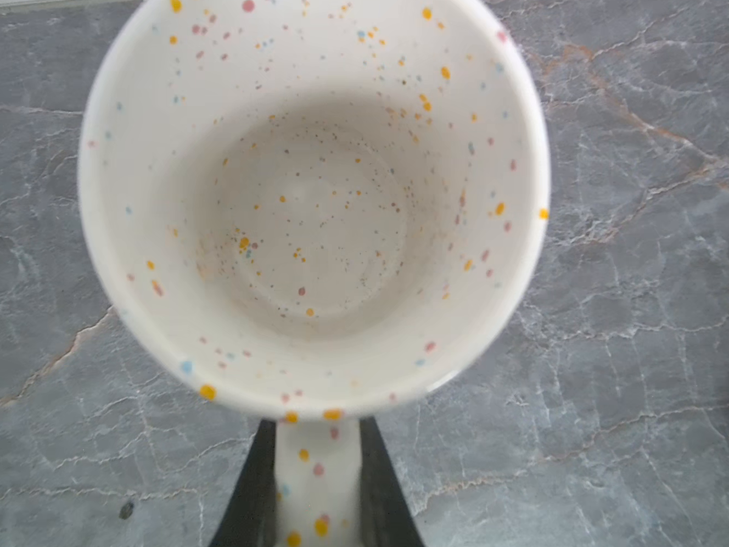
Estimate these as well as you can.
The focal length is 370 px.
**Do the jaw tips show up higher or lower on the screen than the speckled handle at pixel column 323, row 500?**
higher

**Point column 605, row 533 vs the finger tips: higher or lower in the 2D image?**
lower

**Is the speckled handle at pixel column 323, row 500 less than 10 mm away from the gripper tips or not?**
no

